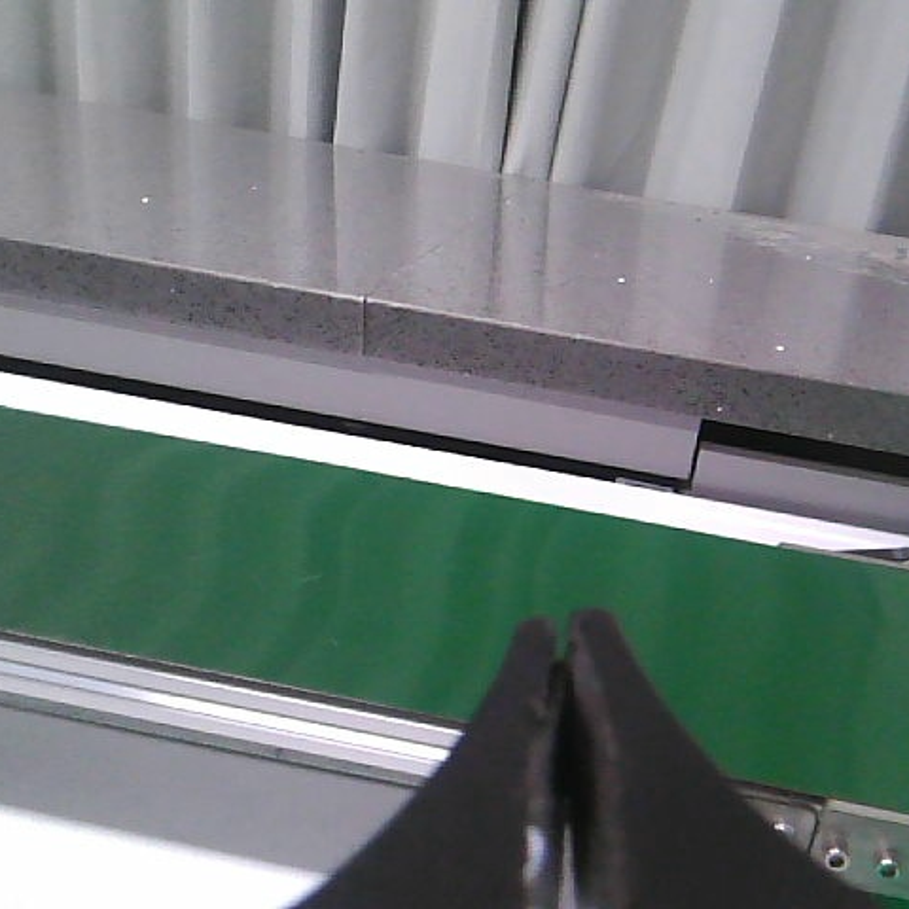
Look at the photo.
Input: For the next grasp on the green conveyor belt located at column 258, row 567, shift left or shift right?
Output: Left.
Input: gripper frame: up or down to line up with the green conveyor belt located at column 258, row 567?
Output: Down.
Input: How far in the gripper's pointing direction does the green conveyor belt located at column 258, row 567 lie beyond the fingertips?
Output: 209 millimetres.
